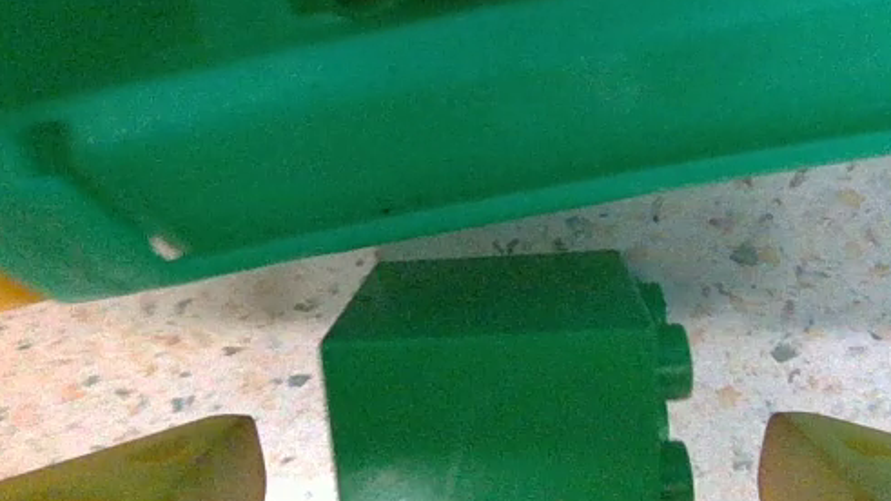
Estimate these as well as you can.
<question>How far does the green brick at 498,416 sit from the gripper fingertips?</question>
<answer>The distance from the fingertips to the green brick at 498,416 is 1.4 centimetres.</answer>
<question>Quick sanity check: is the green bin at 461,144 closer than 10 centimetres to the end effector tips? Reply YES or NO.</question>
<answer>YES.</answer>
